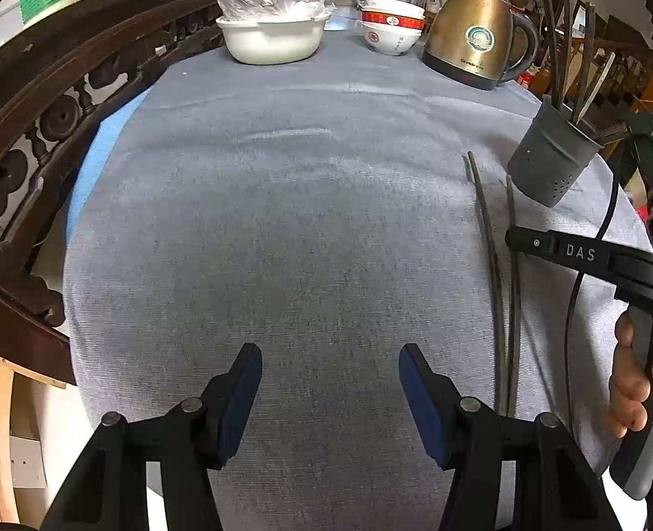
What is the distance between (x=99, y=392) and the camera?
123 mm

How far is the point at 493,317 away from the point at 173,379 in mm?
206

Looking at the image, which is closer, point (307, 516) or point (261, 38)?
point (307, 516)

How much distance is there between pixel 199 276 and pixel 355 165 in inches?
6.00

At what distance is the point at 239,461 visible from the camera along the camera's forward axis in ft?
0.39

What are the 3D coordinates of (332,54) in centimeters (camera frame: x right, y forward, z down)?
(1.0, 39.7, -36.4)

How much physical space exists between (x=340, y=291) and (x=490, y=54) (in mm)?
493

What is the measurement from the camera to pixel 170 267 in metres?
0.17

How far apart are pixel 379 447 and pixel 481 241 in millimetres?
167

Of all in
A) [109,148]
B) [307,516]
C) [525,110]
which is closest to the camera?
[307,516]

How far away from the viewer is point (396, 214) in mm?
209

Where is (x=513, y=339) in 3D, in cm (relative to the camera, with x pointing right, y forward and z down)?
(13.0, 16.3, 5.0)

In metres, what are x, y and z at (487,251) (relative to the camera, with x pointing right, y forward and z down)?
(0.126, 0.200, -0.012)

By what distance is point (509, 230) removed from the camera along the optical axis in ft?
0.63

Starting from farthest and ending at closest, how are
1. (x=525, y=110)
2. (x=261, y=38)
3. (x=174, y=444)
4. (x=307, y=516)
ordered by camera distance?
1. (x=525, y=110)
2. (x=261, y=38)
3. (x=307, y=516)
4. (x=174, y=444)

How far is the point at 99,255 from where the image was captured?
172mm

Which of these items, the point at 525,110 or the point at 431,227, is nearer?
the point at 431,227

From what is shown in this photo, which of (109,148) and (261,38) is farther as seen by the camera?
(261,38)

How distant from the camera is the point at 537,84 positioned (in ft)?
6.47

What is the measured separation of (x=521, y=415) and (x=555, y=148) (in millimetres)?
230

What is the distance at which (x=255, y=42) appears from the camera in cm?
31.4

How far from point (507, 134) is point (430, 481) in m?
0.41

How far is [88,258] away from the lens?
0.553ft
